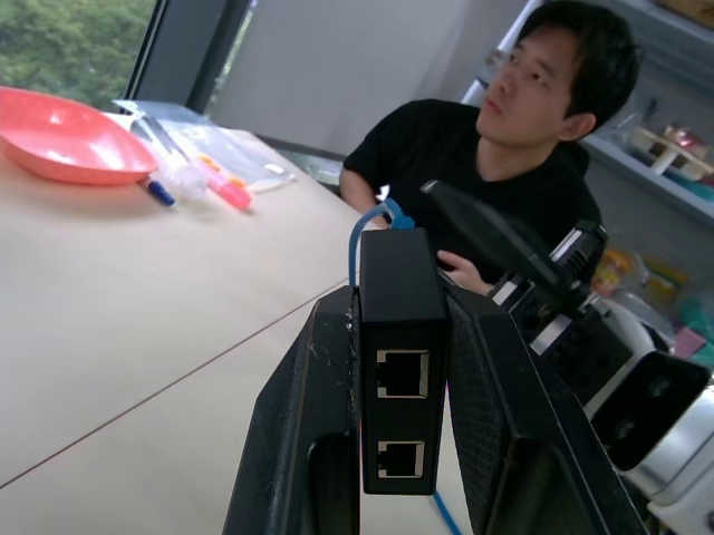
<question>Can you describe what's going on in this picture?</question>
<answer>A gripper holds a small black networking box above a pale table, while a man in a black T-shirt sits on the far side looking off to the left. A reddish dish, some pens and clear plastic bags lie on the table near a window with greenery outside. Part of a white and black robot arm is on the right, with cluttered shelves behind it.</answer>
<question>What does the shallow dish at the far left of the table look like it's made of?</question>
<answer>Shiny plastic</answer>
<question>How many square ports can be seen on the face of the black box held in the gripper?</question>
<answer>There are two ports on it.</answer>
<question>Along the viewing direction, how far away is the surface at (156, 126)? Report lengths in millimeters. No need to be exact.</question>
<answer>About 549 millimetres</answer>
